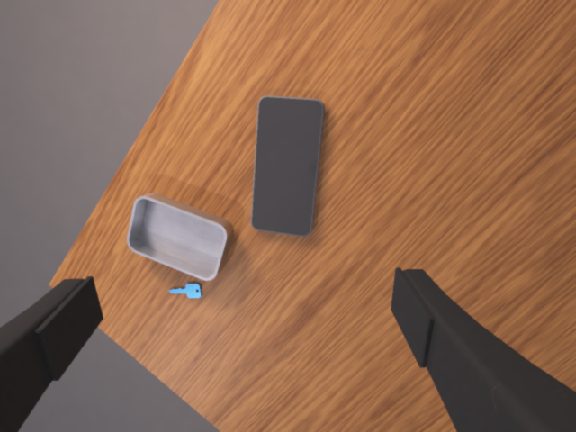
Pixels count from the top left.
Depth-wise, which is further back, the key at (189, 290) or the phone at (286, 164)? The key.
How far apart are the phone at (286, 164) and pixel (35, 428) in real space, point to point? 186.5 centimetres.
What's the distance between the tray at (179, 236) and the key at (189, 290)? 7.1 centimetres.
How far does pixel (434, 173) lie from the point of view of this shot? 34.9 centimetres.
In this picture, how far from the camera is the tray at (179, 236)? 41.8 centimetres.
